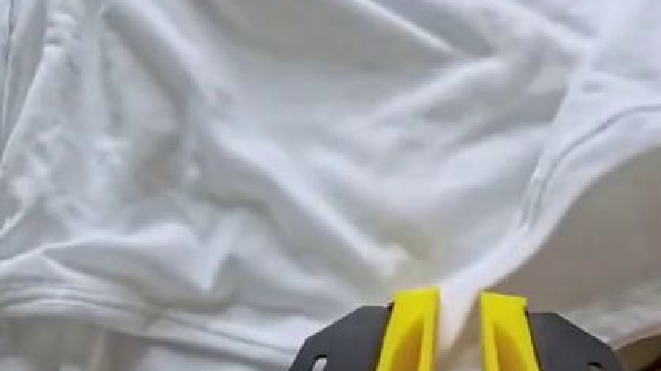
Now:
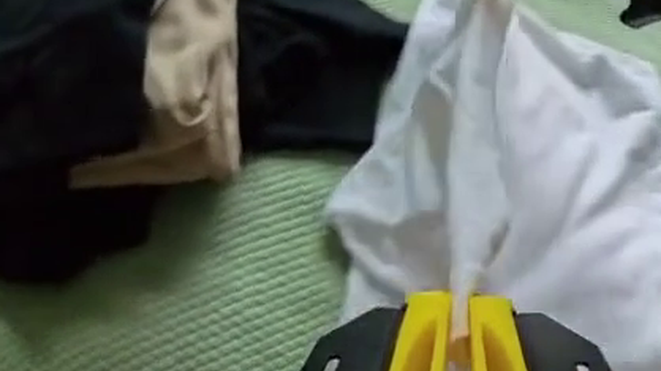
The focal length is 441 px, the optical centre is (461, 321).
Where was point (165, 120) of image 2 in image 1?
out of view
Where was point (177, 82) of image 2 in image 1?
out of view
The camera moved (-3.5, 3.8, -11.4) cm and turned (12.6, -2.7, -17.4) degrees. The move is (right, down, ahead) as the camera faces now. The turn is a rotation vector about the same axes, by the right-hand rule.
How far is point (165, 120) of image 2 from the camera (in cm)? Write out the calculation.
Match in image 1: out of view, so can't triangulate
Estimated depth ≈ 17.8 cm
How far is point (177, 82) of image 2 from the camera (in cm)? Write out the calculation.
Match in image 1: out of view, so can't triangulate
Estimated depth ≈ 17.8 cm
